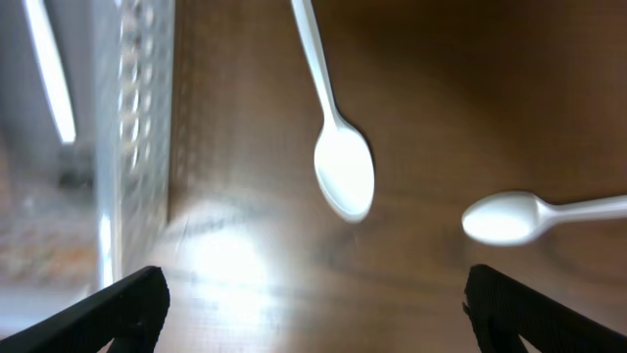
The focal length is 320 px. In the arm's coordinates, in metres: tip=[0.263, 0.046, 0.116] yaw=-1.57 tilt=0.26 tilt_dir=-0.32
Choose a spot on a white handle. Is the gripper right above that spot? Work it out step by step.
White handle: at (44, 44)
Where the gripper would land: (295, 191)
Error right in the picture: about -0.150 m
Error up in the picture: about 0.093 m
Picture right, in the arm's axes = (cos(yaw), sin(yaw)) = (cos(-1.57), sin(-1.57)) = (0.001, -1.000)
Picture up, in the arm's axes = (-sin(yaw), cos(yaw)) = (1.000, 0.001)
Move = error right * picture right + error up * picture up = -0.150 * (0.001, -1.000) + 0.093 * (1.000, 0.001) = (0.093, 0.150) m
New position = tip + move = (0.263, 0.046) + (0.093, 0.150) = (0.356, 0.196) m
Length of the move = sqrt(0.093^2 + 0.150^2) = 0.176 m
Lined up (within 0.02 m)? 0.176 >= 0.02, so no
